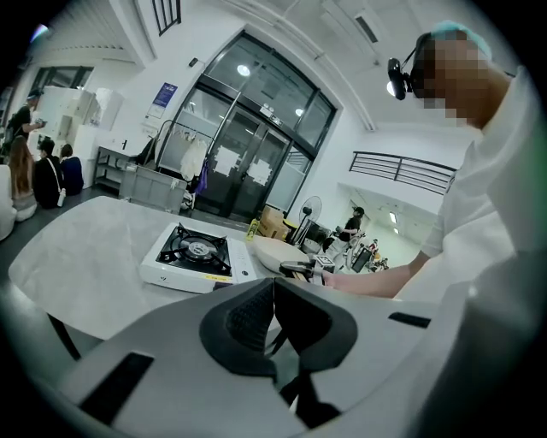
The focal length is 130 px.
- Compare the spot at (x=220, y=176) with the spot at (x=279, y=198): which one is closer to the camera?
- It's the spot at (x=220, y=176).
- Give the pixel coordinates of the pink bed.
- I can't find the pink bed in this picture.
